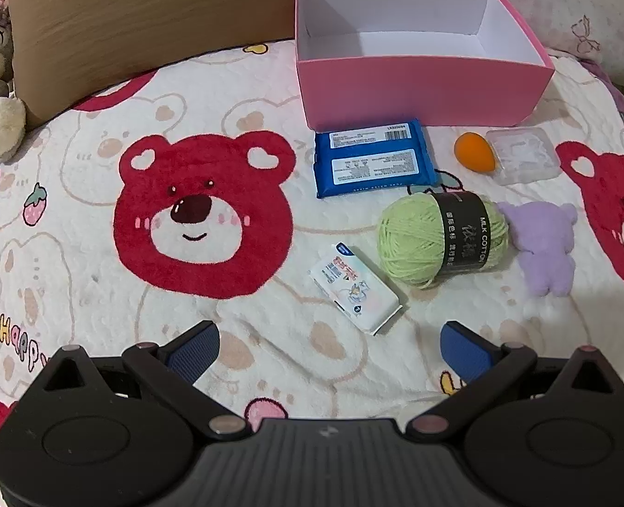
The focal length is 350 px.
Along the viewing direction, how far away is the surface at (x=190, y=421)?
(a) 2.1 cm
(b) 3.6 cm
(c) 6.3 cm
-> (c) 6.3 cm
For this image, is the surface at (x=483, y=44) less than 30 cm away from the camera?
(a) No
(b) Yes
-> (a) No
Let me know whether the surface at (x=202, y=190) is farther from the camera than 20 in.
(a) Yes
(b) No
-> (b) No
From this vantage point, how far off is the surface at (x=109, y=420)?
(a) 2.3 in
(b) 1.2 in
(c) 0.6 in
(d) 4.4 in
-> (a) 2.3 in
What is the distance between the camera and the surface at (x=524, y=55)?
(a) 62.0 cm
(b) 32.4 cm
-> (b) 32.4 cm
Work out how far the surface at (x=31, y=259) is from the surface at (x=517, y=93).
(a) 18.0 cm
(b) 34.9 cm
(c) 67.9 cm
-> (c) 67.9 cm
